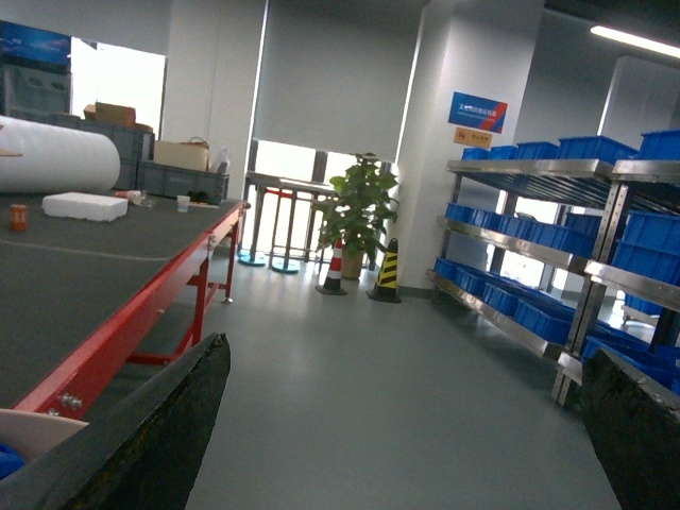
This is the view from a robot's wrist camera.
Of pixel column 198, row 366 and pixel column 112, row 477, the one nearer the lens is pixel column 112, row 477.
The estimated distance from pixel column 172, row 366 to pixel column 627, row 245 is 264.7 cm.
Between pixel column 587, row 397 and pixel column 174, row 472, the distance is 8.8 cm.
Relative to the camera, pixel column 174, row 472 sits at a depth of 8.0 cm.
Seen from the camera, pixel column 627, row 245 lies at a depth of 225.3 cm.
